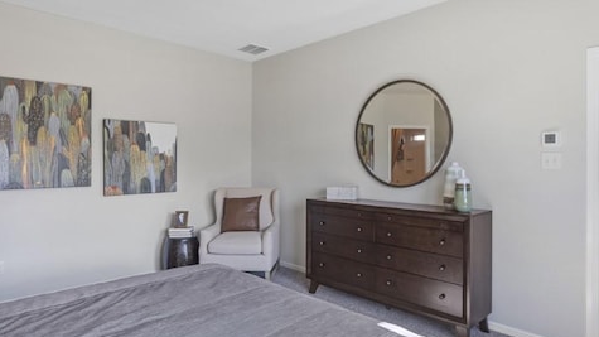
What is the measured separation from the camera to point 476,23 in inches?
118

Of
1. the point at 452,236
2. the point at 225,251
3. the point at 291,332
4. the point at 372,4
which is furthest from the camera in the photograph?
the point at 225,251

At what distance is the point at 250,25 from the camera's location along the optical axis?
3.72 m

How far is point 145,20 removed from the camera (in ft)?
11.9

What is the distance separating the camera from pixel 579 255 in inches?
100

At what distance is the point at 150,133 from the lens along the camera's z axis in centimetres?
408

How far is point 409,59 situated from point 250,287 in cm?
246

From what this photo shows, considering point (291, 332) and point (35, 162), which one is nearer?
point (291, 332)

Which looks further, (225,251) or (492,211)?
(225,251)

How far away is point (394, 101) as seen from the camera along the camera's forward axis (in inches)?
140

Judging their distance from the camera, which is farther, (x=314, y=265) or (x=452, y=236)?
(x=314, y=265)

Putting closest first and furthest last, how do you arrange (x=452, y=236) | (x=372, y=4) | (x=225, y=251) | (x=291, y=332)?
(x=291, y=332)
(x=452, y=236)
(x=372, y=4)
(x=225, y=251)

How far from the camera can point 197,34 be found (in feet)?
13.1

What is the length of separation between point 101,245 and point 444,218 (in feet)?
10.4

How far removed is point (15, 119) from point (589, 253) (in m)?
4.46

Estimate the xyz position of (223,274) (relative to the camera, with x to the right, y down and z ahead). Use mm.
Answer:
(-437, 611, 2222)

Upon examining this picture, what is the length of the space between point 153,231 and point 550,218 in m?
3.65

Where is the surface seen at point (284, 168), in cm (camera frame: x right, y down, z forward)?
(-18, 0, 462)

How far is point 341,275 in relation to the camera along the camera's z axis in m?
3.42

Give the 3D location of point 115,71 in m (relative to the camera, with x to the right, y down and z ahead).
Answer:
(-1.84, -0.97, 3.83)

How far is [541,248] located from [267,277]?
94.6 inches

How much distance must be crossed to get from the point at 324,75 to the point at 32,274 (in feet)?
11.0

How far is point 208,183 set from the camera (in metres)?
4.63
